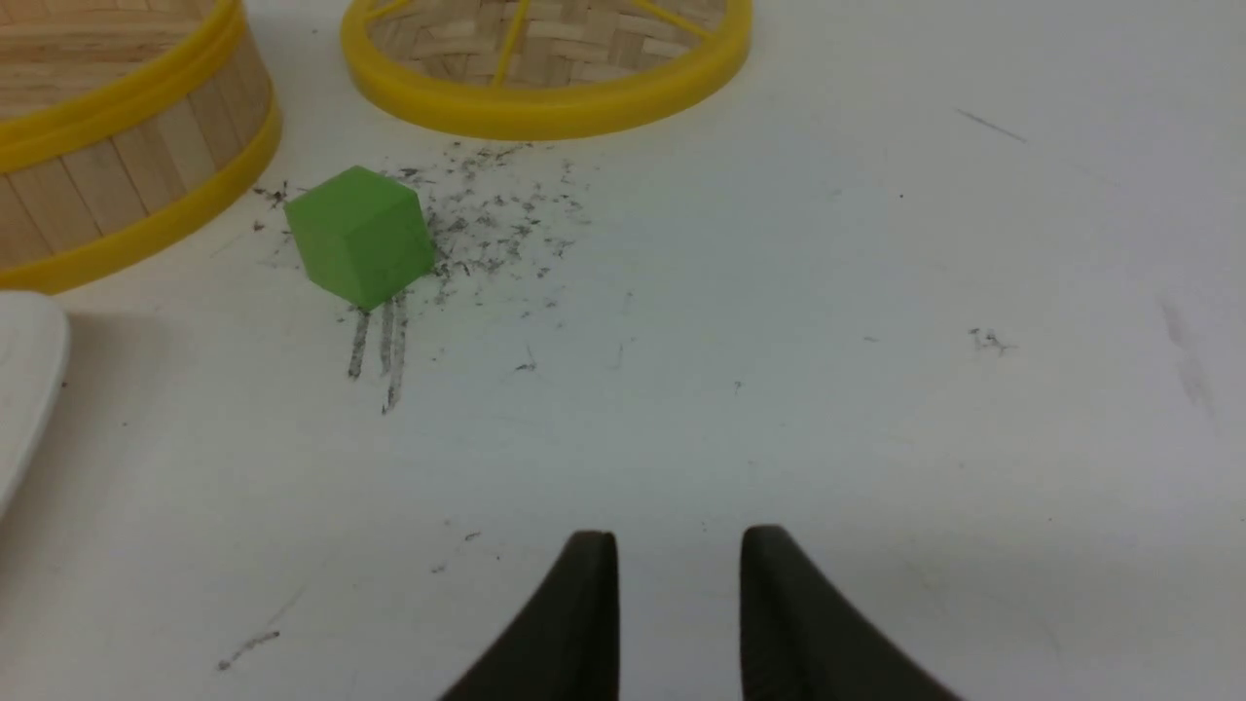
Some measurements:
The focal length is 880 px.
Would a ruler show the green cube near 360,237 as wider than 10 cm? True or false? False
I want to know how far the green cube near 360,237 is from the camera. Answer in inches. About 12.4 in
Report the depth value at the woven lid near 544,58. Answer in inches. About 16.9 in
